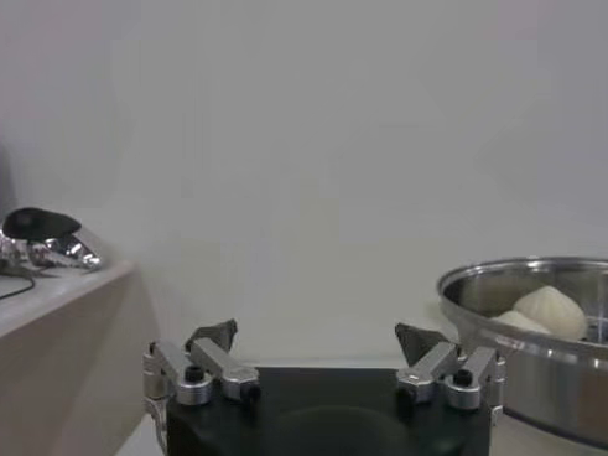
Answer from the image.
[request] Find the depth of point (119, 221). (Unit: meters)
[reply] 0.766
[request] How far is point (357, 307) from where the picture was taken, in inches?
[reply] 29.4
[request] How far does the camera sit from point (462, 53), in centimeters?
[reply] 67.3
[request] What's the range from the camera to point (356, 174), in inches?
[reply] 28.1
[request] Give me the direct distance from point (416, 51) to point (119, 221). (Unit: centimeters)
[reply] 61.3
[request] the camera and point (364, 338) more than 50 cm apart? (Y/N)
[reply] Y.
